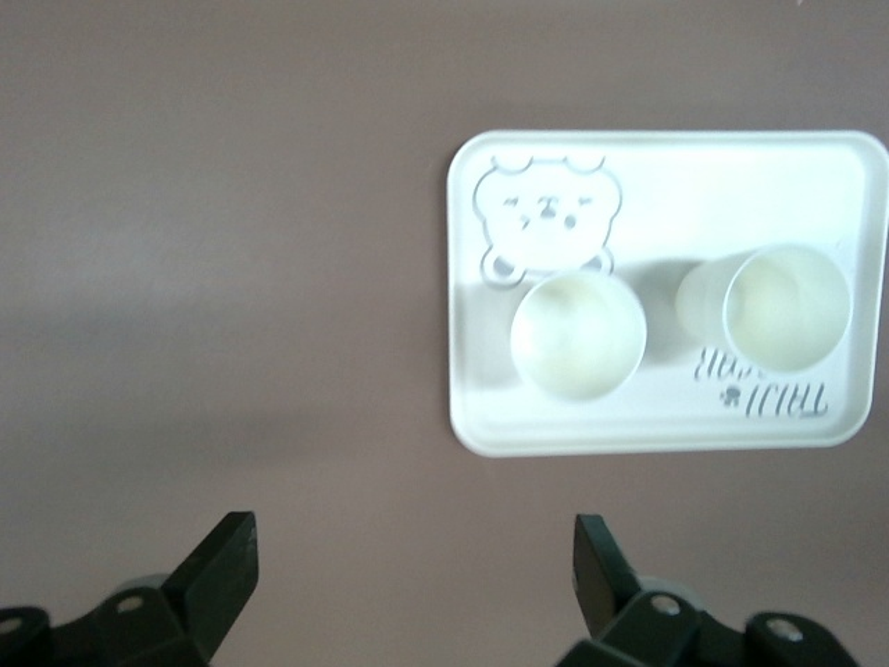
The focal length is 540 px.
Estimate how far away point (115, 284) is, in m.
0.369
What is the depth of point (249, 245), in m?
0.369
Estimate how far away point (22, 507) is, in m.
0.387
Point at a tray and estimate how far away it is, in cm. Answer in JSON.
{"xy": [661, 202], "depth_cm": 37.4}
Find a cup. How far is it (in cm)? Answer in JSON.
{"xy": [578, 334], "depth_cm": 38.3}
